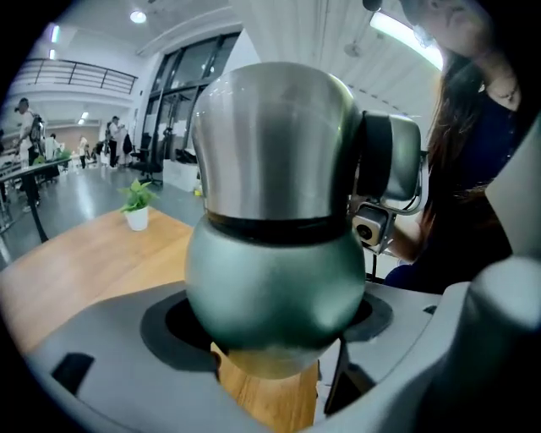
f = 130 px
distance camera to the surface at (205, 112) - 1.5 inches
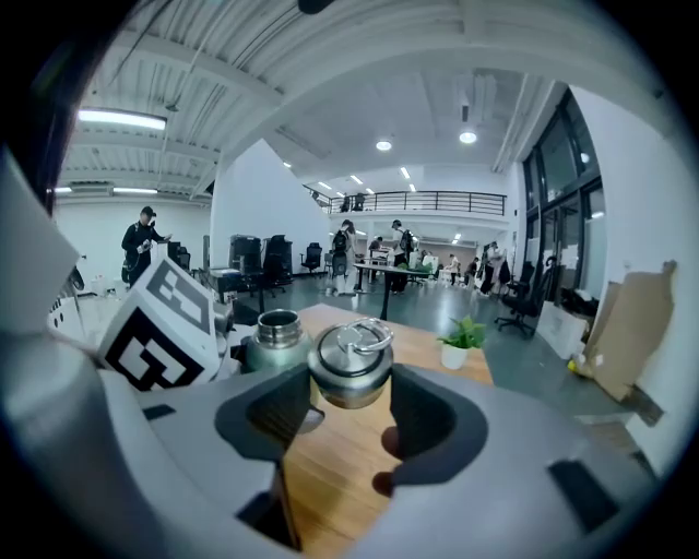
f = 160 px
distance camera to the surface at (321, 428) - 8.9 inches
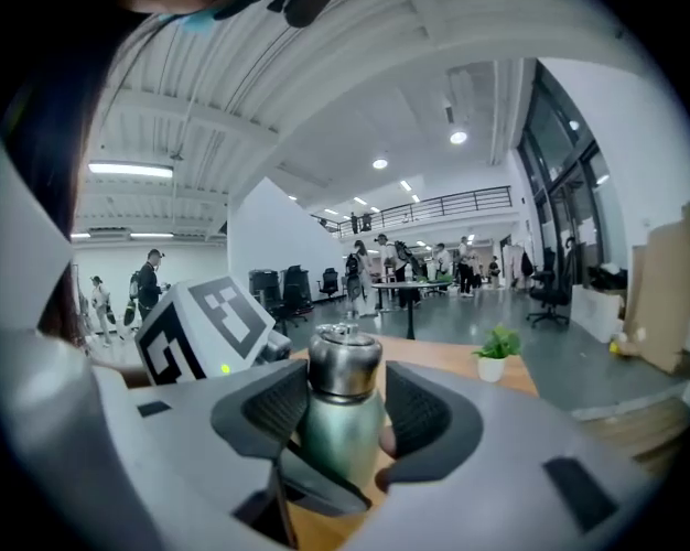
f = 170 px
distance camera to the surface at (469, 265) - 158.5 inches
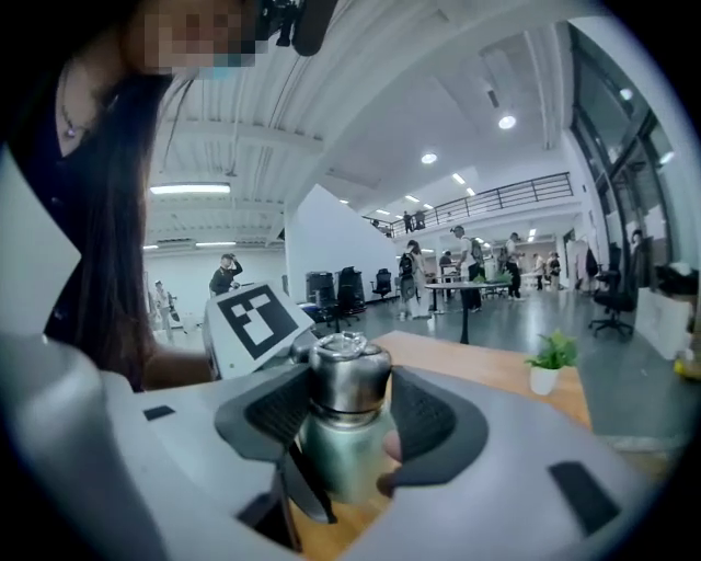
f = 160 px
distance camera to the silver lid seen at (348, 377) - 2.9 inches
